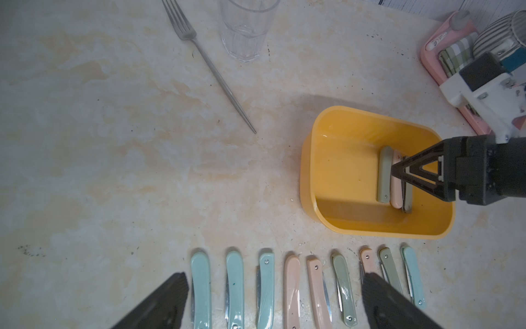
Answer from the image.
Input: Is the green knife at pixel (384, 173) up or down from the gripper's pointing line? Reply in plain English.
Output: Move down.
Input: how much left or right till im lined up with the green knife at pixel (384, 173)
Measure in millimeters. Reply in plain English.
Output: Roughly 206 mm right.
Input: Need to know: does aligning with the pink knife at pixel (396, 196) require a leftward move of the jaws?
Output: No.
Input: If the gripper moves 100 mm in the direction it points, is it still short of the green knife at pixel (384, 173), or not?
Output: Yes.
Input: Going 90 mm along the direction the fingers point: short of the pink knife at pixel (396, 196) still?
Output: Yes.
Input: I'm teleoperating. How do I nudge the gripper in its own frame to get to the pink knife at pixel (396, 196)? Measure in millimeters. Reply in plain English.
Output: It's 224 mm right, 94 mm down and 201 mm forward.
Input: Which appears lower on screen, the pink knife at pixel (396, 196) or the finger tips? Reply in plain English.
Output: The finger tips are lower in the picture.
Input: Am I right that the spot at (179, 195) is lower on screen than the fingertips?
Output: No.
